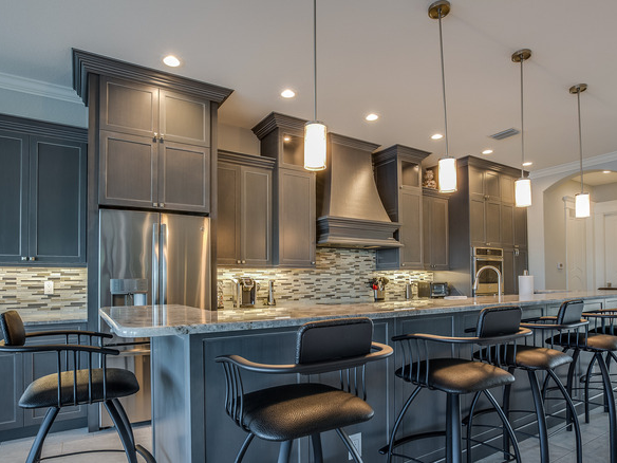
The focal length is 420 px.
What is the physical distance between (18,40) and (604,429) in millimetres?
4936

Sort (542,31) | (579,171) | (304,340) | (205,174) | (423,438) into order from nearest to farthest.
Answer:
(304,340)
(423,438)
(542,31)
(205,174)
(579,171)

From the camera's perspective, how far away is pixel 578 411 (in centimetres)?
325

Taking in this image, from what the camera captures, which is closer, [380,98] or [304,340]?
[304,340]

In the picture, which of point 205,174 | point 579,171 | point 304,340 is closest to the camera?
point 304,340

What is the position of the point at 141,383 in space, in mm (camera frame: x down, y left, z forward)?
(1144, 1265, 3157)

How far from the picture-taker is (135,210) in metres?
3.22

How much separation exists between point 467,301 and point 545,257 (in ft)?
14.8

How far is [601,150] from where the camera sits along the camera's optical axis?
18.2 feet

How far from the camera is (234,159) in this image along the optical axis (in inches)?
159

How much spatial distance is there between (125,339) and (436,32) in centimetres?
311

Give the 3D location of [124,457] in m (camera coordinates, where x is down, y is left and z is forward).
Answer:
(1.41, 1.15, 2.61)

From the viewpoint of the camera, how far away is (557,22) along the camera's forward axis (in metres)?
2.72

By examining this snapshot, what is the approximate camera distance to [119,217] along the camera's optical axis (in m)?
3.11

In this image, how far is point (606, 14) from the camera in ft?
8.64

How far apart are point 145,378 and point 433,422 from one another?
6.97 feet

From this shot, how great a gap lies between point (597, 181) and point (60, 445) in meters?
8.43

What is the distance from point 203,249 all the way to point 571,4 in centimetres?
303

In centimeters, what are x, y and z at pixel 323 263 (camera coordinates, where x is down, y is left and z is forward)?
(39, -18, 506)

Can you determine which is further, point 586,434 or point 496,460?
point 586,434

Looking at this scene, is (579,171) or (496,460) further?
(579,171)

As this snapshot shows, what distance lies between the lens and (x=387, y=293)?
569cm

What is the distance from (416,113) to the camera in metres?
4.18
